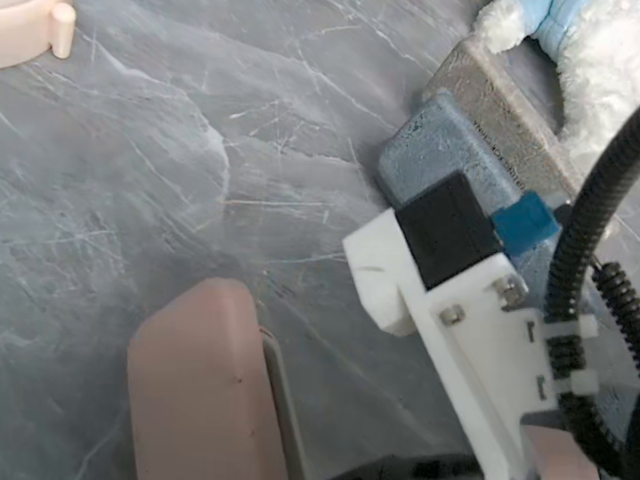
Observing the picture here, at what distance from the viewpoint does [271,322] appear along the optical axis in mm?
339

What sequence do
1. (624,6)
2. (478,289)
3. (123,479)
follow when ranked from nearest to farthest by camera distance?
(478,289) < (123,479) < (624,6)

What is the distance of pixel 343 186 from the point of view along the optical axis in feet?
1.33

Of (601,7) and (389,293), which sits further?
(601,7)

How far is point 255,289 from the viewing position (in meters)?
0.34

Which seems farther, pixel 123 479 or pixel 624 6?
pixel 624 6

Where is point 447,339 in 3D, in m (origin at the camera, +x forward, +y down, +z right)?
(0.171, 0.027, 0.037)

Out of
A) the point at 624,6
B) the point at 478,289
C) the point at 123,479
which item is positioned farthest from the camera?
the point at 624,6

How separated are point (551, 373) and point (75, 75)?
31.6 cm

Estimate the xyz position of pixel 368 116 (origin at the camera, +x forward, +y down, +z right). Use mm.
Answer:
(448, -86, 38)

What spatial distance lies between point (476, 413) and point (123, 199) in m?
0.24

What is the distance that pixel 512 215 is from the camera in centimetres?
17.8

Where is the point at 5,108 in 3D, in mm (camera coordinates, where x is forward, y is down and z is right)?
(341, -66, -166)

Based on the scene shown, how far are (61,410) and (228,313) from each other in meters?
0.11

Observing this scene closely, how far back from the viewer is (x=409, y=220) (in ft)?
0.61

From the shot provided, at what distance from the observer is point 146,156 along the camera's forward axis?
36.0 cm

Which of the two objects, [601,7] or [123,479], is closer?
[123,479]

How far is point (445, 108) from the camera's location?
359 mm

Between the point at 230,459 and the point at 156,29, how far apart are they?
28.9 centimetres

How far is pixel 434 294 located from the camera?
17.6 centimetres

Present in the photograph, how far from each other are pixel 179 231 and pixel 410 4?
321 millimetres

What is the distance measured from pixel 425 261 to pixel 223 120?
246 mm

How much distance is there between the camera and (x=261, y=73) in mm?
426
